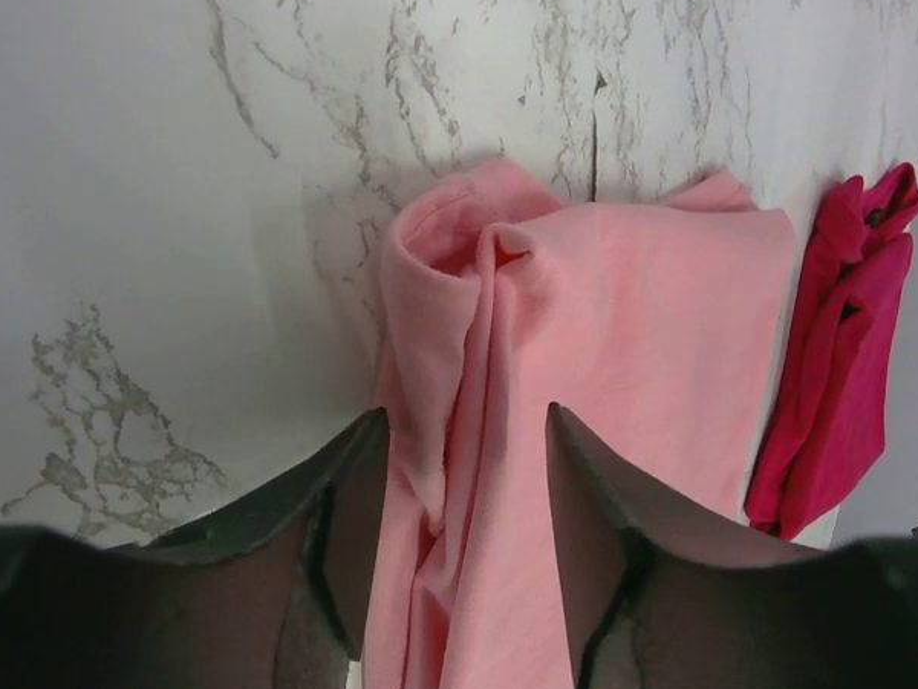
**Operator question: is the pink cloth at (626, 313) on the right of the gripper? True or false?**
true

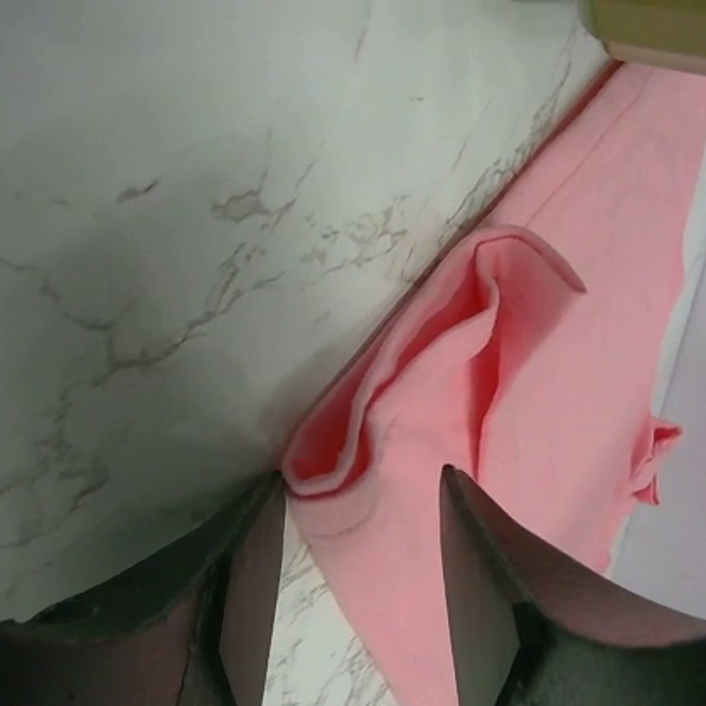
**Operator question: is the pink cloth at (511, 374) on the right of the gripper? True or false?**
true

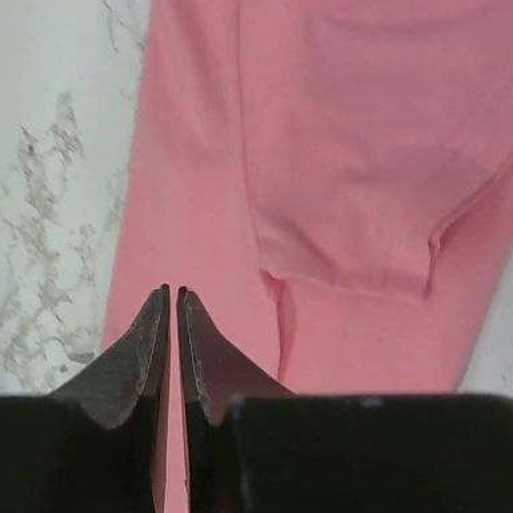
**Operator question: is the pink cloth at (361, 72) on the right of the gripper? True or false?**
true

